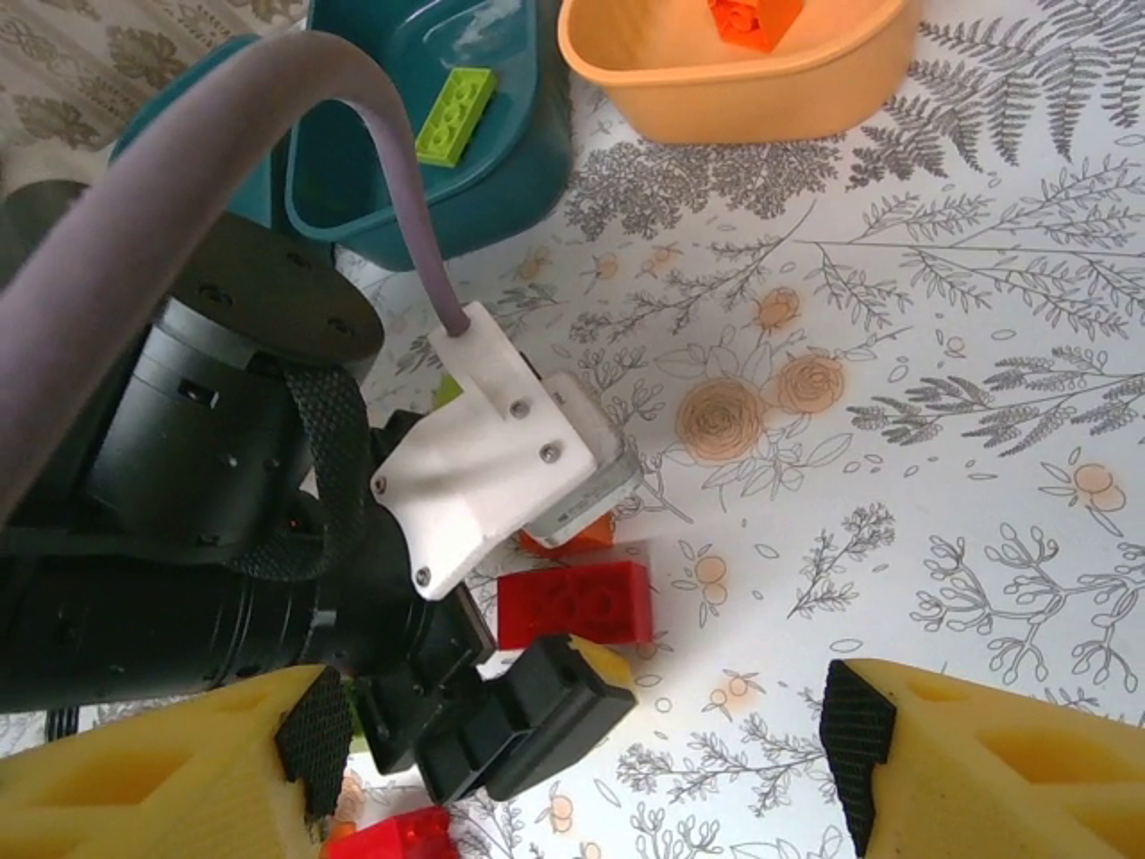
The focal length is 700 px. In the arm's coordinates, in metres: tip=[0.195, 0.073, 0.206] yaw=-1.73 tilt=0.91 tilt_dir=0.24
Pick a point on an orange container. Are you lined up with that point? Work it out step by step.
Orange container: pixel (686, 88)
Going straight down, the gripper lands at: (824, 696)
Error right in the image: about -0.012 m
Error up in the image: about 0.244 m
Image right, in the arm's axes = (cos(yaw), sin(yaw)) = (cos(-1.73), sin(-1.73)) = (-0.159, -0.987)
Image up, in the arm's axes = (-sin(yaw), cos(yaw)) = (0.987, -0.159)
Move = error right * image right + error up * image up = -0.012 * (-0.159, -0.987) + 0.244 * (0.987, -0.159) = (0.243, -0.027) m
Goal = tip + move = (0.195, 0.073) + (0.243, -0.027) = (0.438, 0.046) m
Length of the move = sqrt(0.243^2 + (-0.027)^2) = 0.244 m
Lined up (within 0.02 m)? 0.244 >= 0.02, so no
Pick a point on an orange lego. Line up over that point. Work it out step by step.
Orange lego: pixel (757, 25)
Going straight down, the gripper lands at: (824, 696)
Error right in the image: about 0.018 m (measured parallel to the ground, though from here the point appears left of the landing spot)
Error up in the image: about 0.309 m
Image right, in the arm's axes = (cos(yaw), sin(yaw)) = (cos(-1.73), sin(-1.73)) = (-0.159, -0.987)
Image up, in the arm's axes = (-sin(yaw), cos(yaw)) = (0.987, -0.159)
Move = error right * image right + error up * image up = 0.018 * (-0.159, -0.987) + 0.309 * (0.987, -0.159) = (0.302, -0.067) m
Goal = tip + move = (0.195, 0.073) + (0.302, -0.067) = (0.497, 0.006) m
Length of the move = sqrt(0.302^2 + (-0.067)^2) = 0.309 m
Lined up already (within 0.02 m)? 0.309 >= 0.02, so no
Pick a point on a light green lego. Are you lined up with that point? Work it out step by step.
Light green lego: pixel (462, 99)
Going straight down, the gripper lands at: (824, 696)
Error right in the image: about -0.158 m
Error up in the image: about 0.344 m
Image right, in the arm's axes = (cos(yaw), sin(yaw)) = (cos(-1.73), sin(-1.73)) = (-0.159, -0.987)
Image up, in the arm's axes = (-sin(yaw), cos(yaw)) = (0.987, -0.159)
Move = error right * image right + error up * image up = -0.158 * (-0.159, -0.987) + 0.344 * (0.987, -0.159) = (0.365, 0.101) m
Goal = tip + move = (0.195, 0.073) + (0.365, 0.101) = (0.560, 0.174) m
Length of the move = sqrt(0.365^2 + 0.101^2) = 0.379 m
Lined up (within 0.02 m)? 0.379 >= 0.02, so no
